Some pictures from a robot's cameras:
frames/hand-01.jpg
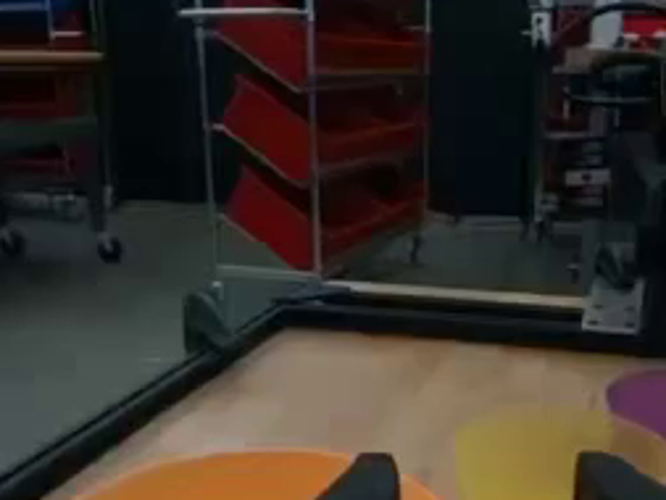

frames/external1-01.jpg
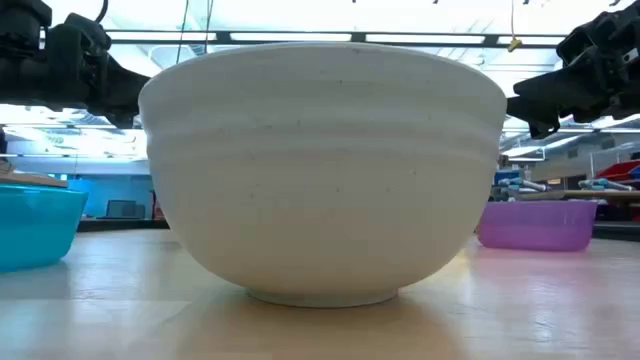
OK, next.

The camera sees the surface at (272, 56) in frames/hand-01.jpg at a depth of 2.6 m.
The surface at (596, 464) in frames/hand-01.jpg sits 0.1 m from the camera.
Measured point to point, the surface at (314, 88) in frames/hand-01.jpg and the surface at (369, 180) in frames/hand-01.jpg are 0.6 m apart.
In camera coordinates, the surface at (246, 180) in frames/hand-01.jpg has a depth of 2.8 m.
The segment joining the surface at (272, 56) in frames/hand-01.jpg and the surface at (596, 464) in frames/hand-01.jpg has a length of 2.6 m.
